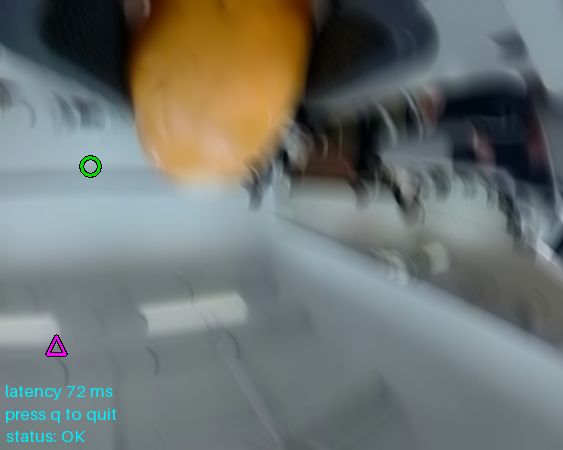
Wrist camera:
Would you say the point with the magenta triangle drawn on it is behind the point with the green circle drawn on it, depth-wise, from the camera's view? Nope
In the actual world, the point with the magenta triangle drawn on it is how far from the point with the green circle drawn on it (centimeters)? Approx. 265cm
